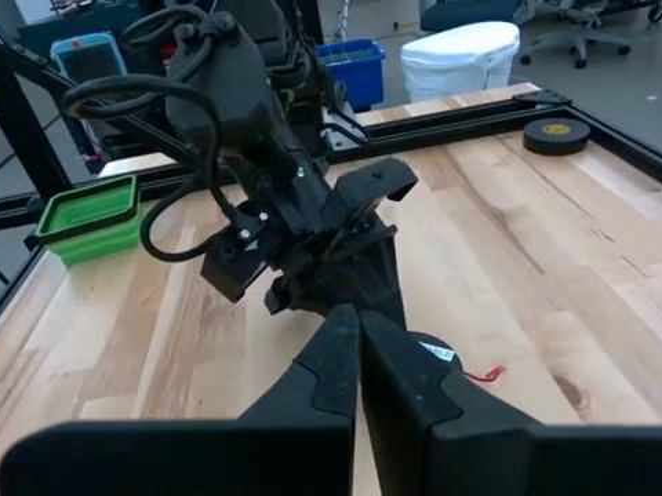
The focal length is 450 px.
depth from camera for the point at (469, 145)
Approx. 24.5 in.

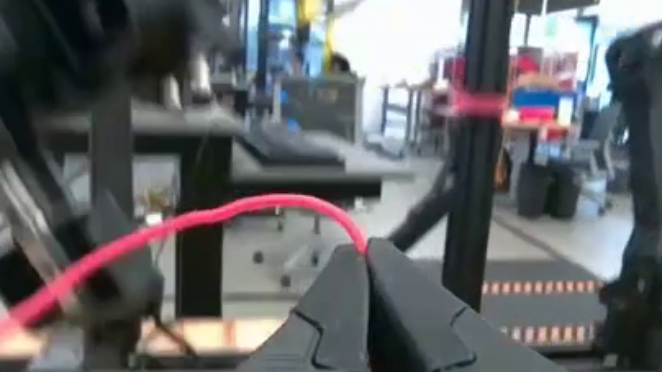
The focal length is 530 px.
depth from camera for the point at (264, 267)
Approx. 113.4 in.

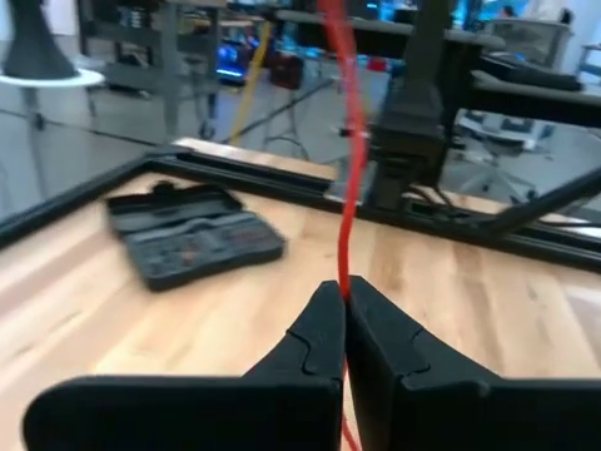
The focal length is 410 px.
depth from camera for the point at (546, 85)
Approx. 32.9 in.

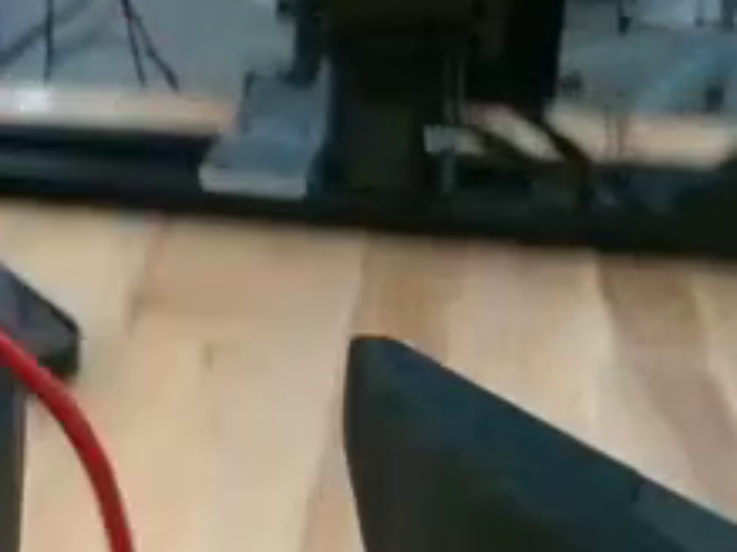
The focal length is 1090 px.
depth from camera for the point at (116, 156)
Approx. 21.9 in.

